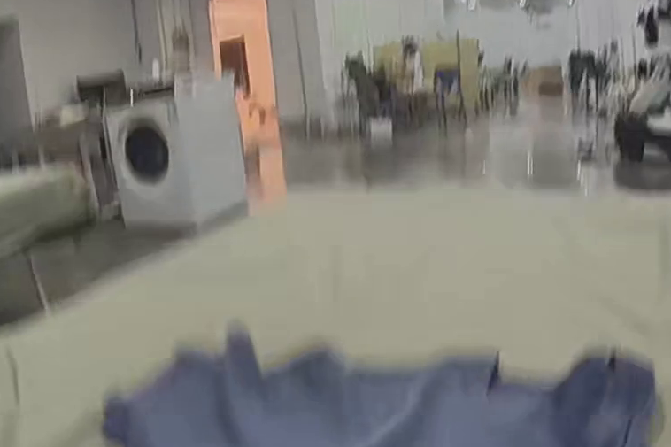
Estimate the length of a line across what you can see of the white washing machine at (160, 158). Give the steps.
Physical size: about 78.9 cm
Endpoints: (113, 166), (242, 145)
Size in pixels = sqrt((242 - 113)^2 + (166 - 145)^2) = 131 px
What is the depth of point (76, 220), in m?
1.447
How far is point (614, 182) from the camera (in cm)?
305.7
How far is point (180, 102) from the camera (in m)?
2.539
